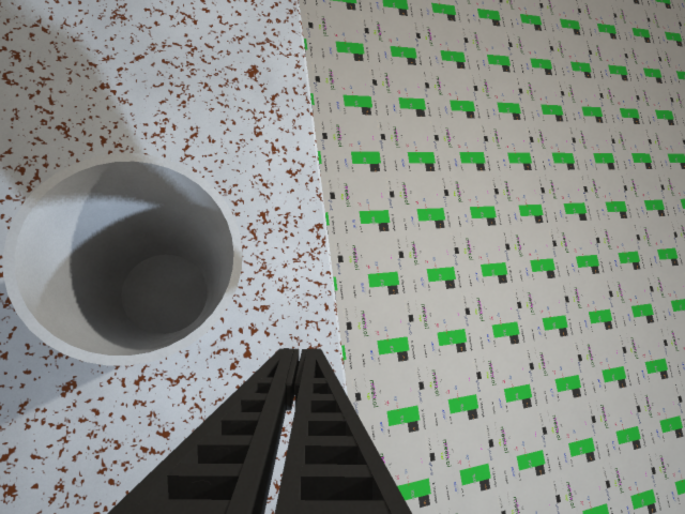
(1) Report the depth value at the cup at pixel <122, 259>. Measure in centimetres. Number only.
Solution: 21.3
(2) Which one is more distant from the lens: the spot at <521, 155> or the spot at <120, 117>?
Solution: spot at <521, 155>
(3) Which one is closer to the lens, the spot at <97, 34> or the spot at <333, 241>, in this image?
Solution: spot at <97, 34>
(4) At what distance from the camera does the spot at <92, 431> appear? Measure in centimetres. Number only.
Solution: 21.3
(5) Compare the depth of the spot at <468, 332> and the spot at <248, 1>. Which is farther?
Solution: spot at <468, 332>
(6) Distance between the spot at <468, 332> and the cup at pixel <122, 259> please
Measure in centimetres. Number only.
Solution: 117.2
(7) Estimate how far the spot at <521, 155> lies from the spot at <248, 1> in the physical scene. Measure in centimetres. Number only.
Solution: 136.0
